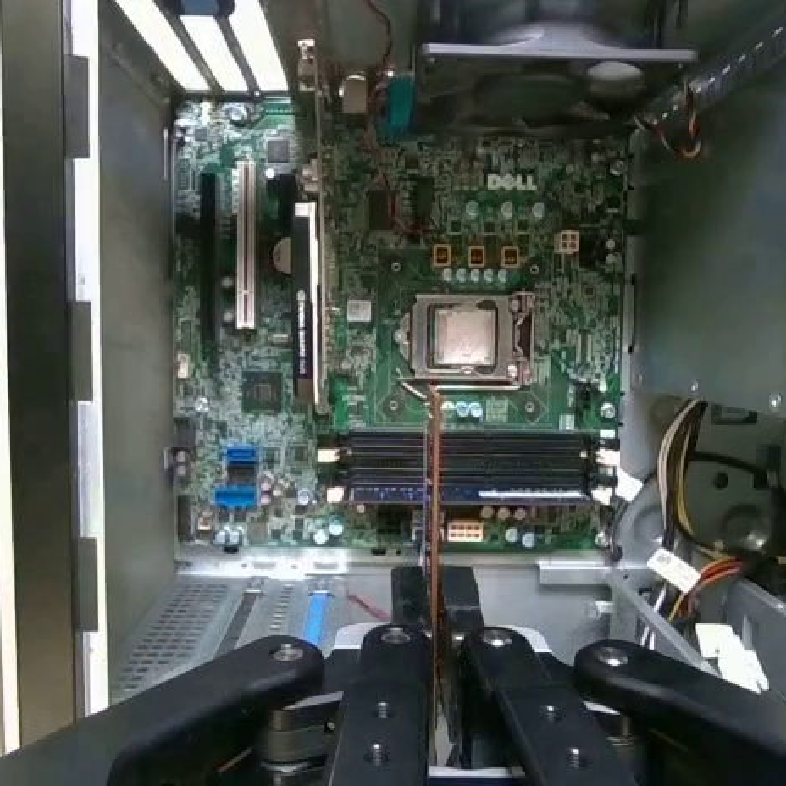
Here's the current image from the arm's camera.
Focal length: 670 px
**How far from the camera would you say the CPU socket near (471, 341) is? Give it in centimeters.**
36.4 centimeters.

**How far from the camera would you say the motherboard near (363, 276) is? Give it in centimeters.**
36.7 centimeters.

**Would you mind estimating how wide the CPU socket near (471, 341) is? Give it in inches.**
1.9 inches.

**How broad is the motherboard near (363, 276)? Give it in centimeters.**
24.5 centimeters.

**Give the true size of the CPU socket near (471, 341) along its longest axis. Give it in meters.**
0.075 meters.

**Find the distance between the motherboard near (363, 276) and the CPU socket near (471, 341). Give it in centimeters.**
6.9 centimeters.

